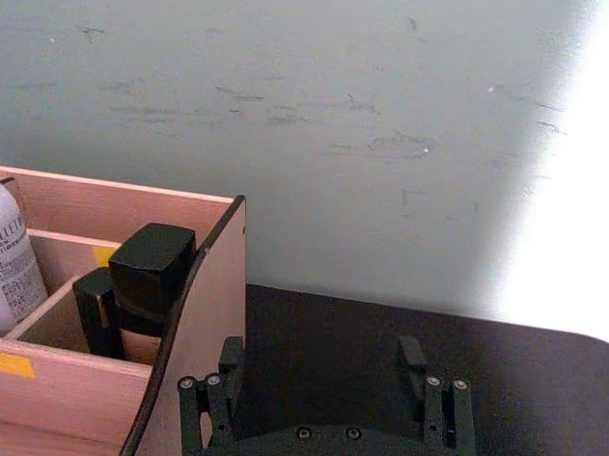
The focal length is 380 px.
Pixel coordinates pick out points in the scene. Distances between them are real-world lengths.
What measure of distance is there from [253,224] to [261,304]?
77 mm

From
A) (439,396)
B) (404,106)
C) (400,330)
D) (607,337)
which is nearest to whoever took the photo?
(439,396)

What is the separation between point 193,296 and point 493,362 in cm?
26.8

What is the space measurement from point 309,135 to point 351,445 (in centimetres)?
25.5

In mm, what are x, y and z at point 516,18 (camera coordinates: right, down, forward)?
(145, -144, 259)

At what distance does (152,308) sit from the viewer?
170 mm

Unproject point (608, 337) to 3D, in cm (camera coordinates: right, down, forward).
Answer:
(30.2, 10.9, 37.5)

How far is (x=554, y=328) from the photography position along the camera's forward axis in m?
0.379

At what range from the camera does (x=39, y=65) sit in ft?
1.044

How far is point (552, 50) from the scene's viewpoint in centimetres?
26.5

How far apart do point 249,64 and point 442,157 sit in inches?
6.77

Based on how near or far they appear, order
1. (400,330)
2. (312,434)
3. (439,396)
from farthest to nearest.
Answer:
(400,330), (439,396), (312,434)

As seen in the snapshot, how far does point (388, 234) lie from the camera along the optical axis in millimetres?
353

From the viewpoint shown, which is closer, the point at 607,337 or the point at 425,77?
the point at 425,77

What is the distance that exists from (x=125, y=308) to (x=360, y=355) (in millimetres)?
205

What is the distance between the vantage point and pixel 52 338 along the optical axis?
0.670 ft

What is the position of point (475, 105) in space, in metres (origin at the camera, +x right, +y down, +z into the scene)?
(0.130, -0.094, 0.289)

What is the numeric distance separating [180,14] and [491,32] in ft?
0.742

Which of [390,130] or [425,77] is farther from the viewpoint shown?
[390,130]

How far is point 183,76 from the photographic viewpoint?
307 mm

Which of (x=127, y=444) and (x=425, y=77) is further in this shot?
(x=425, y=77)

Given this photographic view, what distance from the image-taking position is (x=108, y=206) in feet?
0.850

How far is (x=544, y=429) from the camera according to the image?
27.2 centimetres
